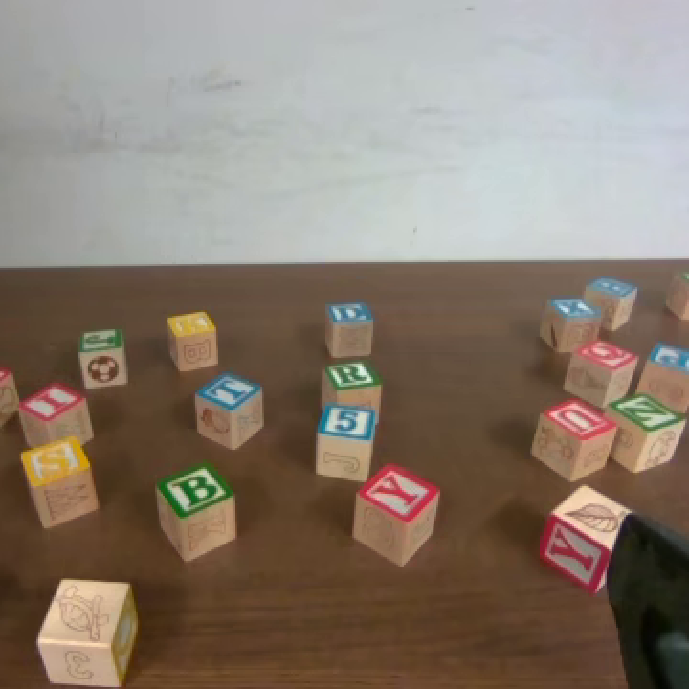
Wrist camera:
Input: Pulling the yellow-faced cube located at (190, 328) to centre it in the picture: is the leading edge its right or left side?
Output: right
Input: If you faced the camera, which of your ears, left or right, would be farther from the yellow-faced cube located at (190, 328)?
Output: left
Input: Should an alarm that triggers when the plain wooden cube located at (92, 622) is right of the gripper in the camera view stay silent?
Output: yes
